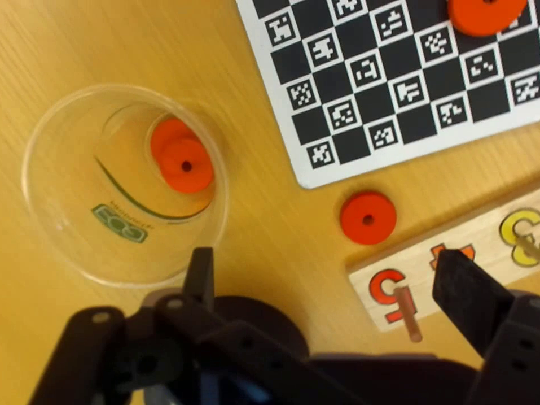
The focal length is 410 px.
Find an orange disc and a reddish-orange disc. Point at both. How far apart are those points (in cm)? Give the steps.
Orange disc: at (367, 209), depth ≈ 27.3 cm
Reddish-orange disc: at (187, 168), depth ≈ 27.2 cm
Offset across the image ≈ 12.2 cm
Depth offset = 27.3 - 27.2 = 0.1 cm
Distance = sqrt(offset across the image^2 + depth offset^2) = sqrt(12.2^2 + 0.1^2) = 12.2 cm
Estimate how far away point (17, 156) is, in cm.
30.3
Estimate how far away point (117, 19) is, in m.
0.263
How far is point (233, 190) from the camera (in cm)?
29.1
